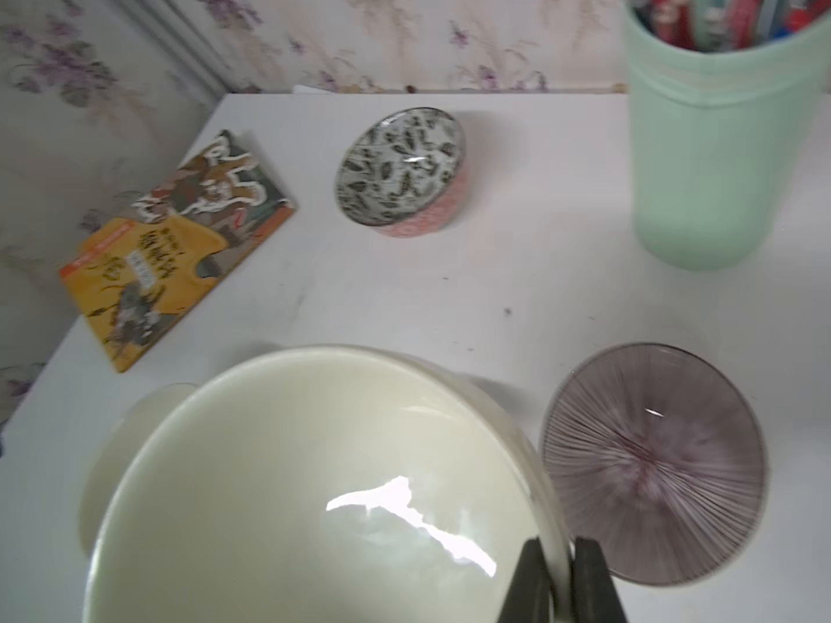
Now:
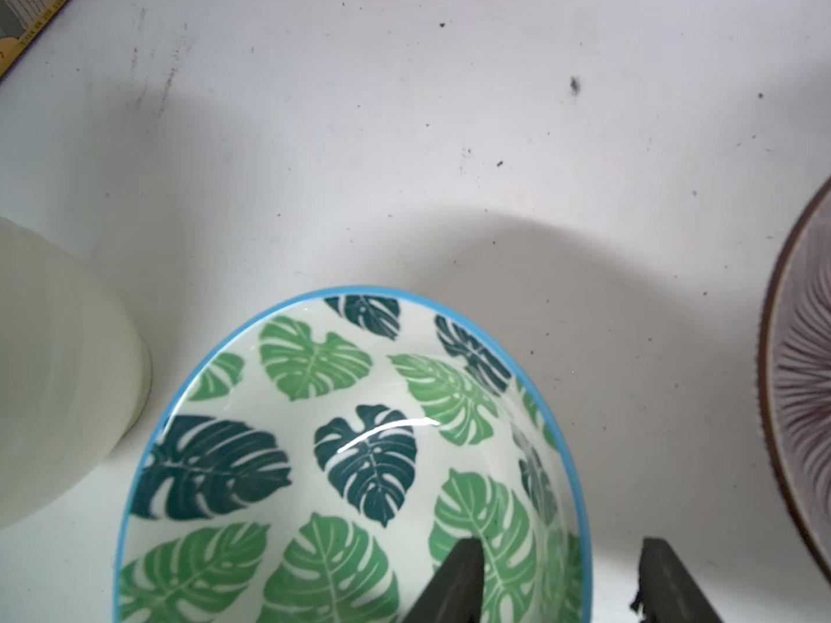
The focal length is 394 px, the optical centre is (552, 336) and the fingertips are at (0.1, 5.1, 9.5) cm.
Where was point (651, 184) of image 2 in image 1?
[541, 360]
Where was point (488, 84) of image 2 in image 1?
[466, 310]
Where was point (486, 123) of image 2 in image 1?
[463, 329]
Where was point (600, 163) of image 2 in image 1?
[518, 350]
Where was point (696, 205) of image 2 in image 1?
[561, 369]
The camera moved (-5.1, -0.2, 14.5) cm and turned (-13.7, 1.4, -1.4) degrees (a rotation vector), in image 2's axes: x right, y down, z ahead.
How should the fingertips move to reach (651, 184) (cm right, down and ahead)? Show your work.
Match in image 1: (541, 360)
Lens distortion: small
Corrected for the turn = (541, 360) rotated by (13.7, -1.4, 1.4) degrees = (532, 265)
Disparity in x = 532 - 651 = -119 px
Pixels from centre = 532 - 552 = -20 px
Depth = (focal length * move right - pixels from centre * move ahead) / disparity = (394 * (-5.1) - (-20) * 14.5) / (-119) = (-2009.4 - (-290)) / (-119) = -1719.4 / (-119) = 14.4 cm
Right of the camera ≈ 3.6 cm
Down from the camera ≈ -5.2 cm
Offset = (right, down, depth) - fingertips = (3.6, -5.2, 14.4) - (0.1, 5.1, 9.5) = (3.5, -10.3, 4.9) cm
Would the fingertips close on that exact spot? no
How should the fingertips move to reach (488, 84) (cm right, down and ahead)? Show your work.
Match in image 1: (466, 310)
Lens distortion: small, but non-square pixels can throw off triangulation
Depth by eye ≈ 15.9 cm
Right of the camera ≈ -2.6 cm
Down from the camera ≈ -9.5 cm
Offset = (right, down, depth) - fingertips = (-2.6, -9.5, 15.9) - (0.1, 5.1, 9.5) = (-2.7, -14.6, 6.4) cm
Would the fingertips close on that exact spot? no
